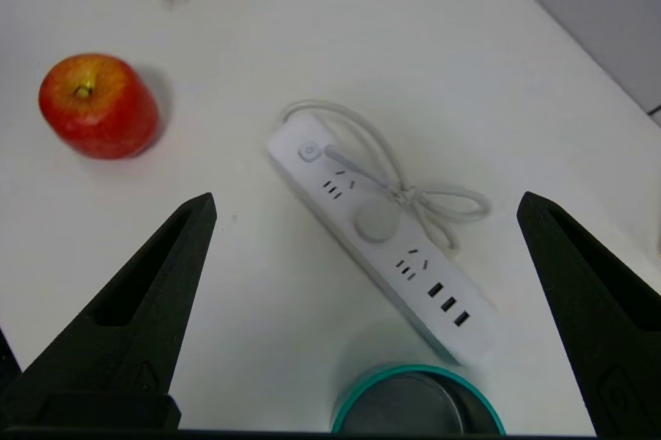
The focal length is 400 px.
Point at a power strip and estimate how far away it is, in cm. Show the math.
Location: (435, 295)
Opposite edges: (281, 127), (486, 350)
Size in pixels = sqrt((486 - 281)**2 + (350 - 127)**2) = 303 px
Actual size ~ 23.7 cm
Depth = focal length * actual size / size in pixels = 400 * 23.7 / 303 = 31.3 cm
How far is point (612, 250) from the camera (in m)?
0.354
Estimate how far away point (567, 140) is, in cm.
37.8
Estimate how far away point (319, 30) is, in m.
0.397
